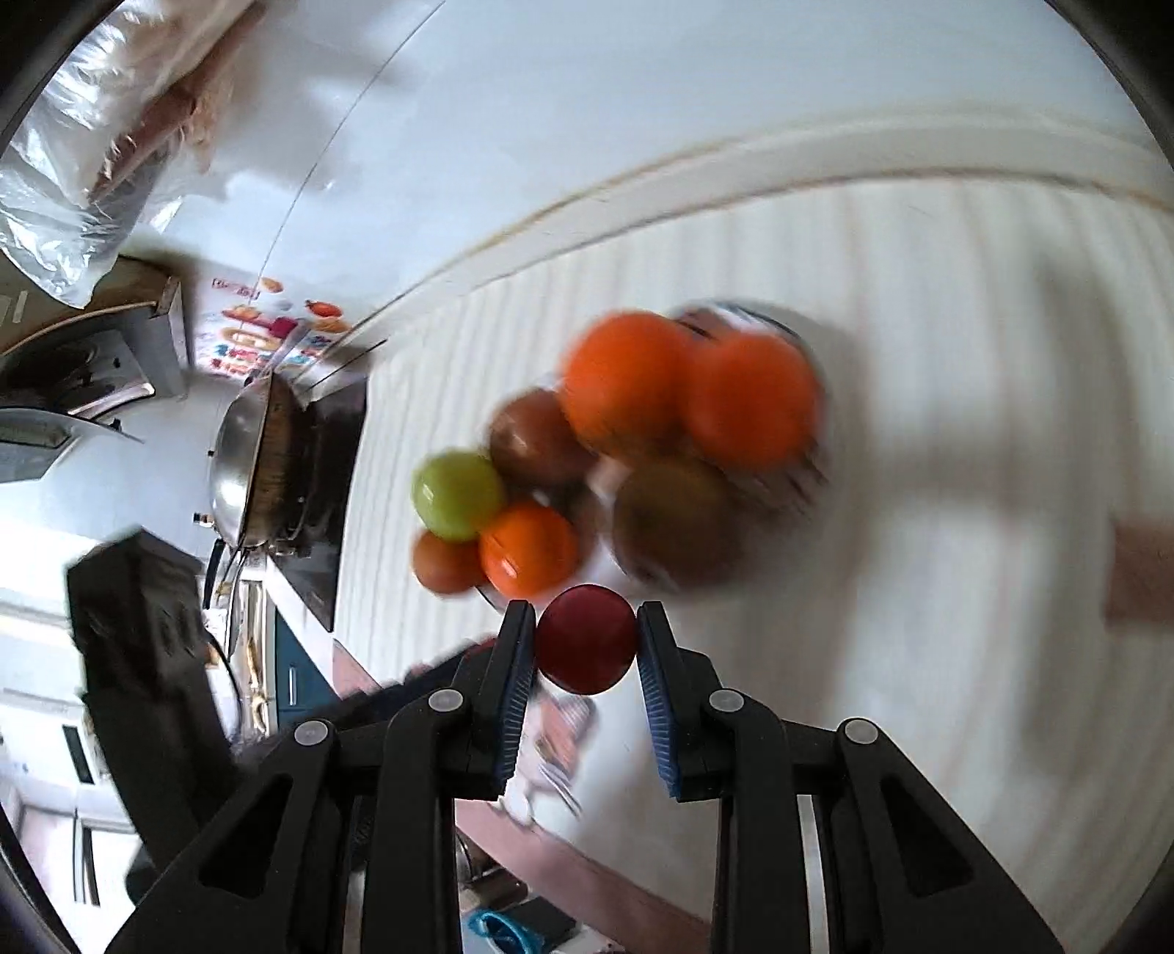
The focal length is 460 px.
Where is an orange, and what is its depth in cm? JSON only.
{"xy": [529, 547], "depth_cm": 26.4}
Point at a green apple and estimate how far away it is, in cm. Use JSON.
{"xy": [459, 496], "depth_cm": 25.3}
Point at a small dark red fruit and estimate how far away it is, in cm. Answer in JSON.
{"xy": [585, 639], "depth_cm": 11.2}
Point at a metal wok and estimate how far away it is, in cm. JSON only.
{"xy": [243, 470], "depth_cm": 54.5}
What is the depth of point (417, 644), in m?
0.444
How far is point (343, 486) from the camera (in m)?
0.642
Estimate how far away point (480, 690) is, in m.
0.083
